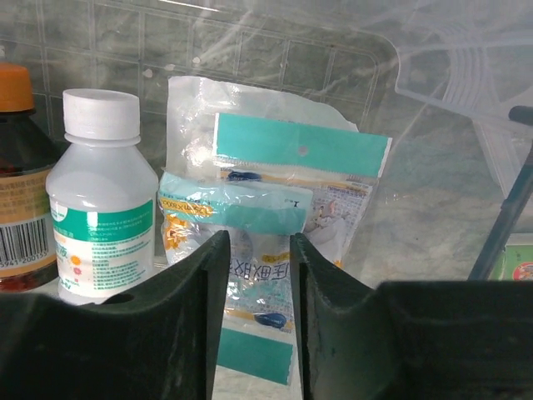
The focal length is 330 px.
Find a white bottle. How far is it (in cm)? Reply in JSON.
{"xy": [102, 183], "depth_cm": 13.2}
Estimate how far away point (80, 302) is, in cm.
15.1
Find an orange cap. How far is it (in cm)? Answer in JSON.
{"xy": [15, 85], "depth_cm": 12.9}
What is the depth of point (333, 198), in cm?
15.4
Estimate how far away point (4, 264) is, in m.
0.143
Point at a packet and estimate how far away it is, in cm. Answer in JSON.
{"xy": [337, 164], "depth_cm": 15.0}
